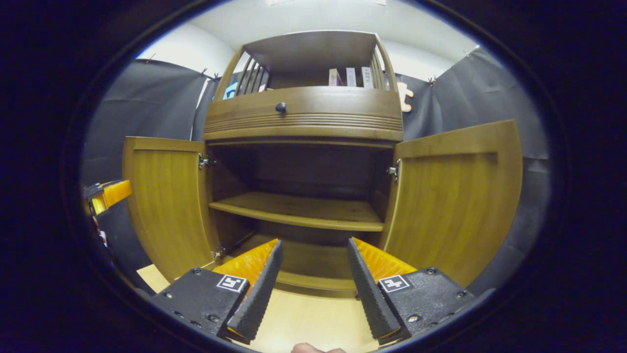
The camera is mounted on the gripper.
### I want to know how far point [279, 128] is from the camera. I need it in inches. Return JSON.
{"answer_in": 13.3}

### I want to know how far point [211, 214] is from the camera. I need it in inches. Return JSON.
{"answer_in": 17.3}

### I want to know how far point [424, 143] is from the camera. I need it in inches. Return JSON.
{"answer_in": 8.0}

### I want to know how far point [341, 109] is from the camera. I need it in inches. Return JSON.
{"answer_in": 12.4}

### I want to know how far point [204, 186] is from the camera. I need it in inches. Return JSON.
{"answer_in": 15.9}

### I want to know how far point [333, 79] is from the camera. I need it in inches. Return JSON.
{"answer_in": 21.6}

